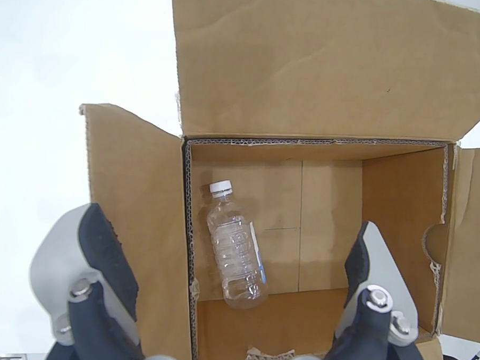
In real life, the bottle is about 19 cm long.
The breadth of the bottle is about 6 cm.
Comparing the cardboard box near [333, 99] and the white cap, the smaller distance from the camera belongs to the cardboard box.
